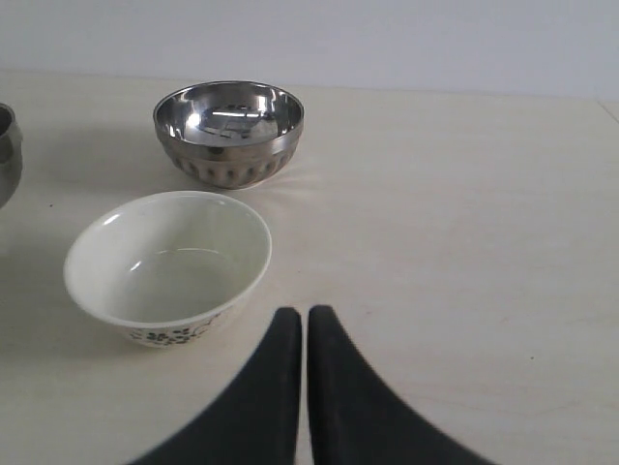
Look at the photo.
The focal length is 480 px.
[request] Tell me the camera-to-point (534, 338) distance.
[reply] 328 mm
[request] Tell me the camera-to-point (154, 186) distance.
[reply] 460 mm
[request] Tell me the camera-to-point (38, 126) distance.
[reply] 546 mm
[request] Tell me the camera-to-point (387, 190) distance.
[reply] 469 mm
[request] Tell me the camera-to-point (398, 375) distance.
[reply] 300 mm
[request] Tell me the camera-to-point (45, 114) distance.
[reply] 572 mm
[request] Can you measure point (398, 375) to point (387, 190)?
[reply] 211 mm
